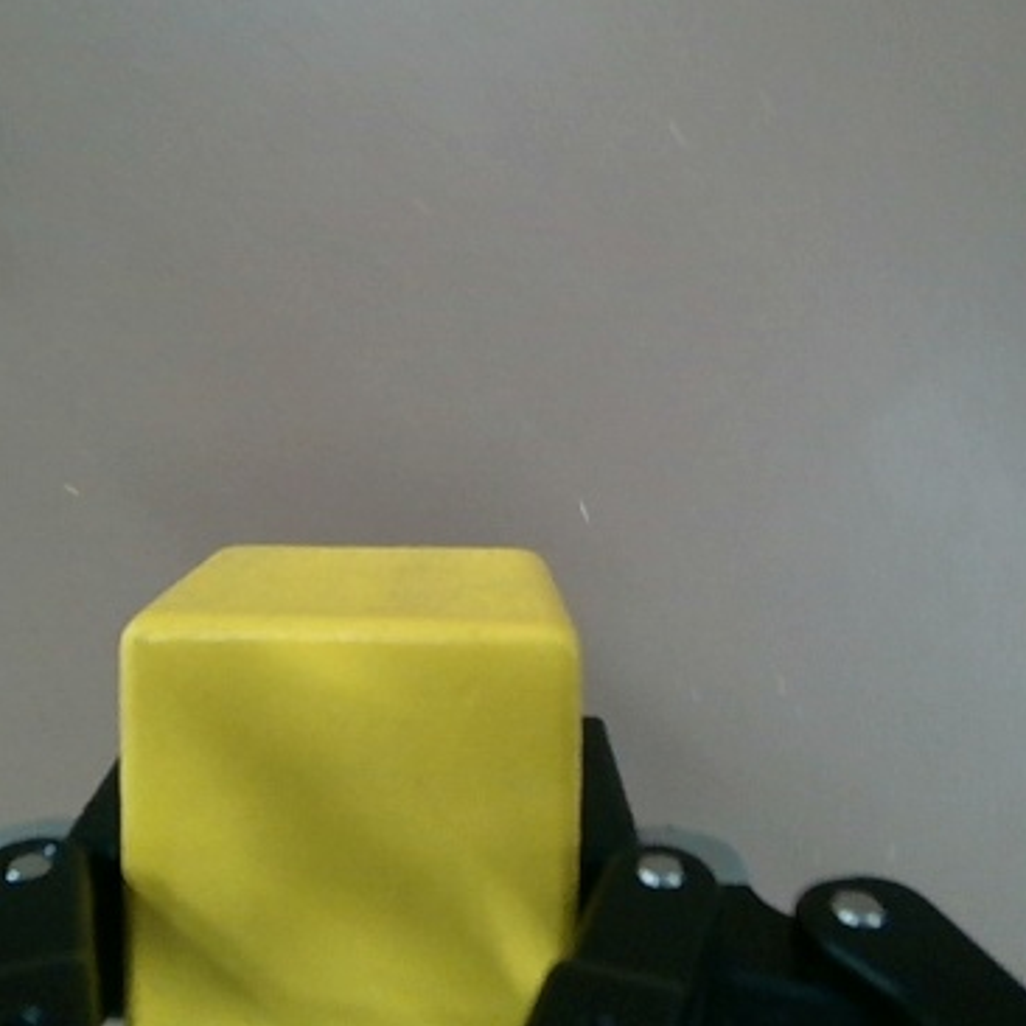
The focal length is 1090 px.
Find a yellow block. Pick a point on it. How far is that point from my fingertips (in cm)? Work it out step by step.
Where the fingertips would meet: at (381, 774), depth ≈ 16.4 cm
Yellow block: at (349, 719), depth ≈ 11.4 cm
Forward = object depth - fingertip depth = 11.4 - 16.4 = -5.0 cm
Right of the fingertips ≈ 0.0 cm
Down from the fingertips ≈ -2.4 cm
Total distance = √(forward² + right² + down²) = √((-5.0)² + 0.0² + (-2.4)²) = 5.5 cm
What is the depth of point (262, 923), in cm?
11.4
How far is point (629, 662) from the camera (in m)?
0.431
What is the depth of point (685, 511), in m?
0.420
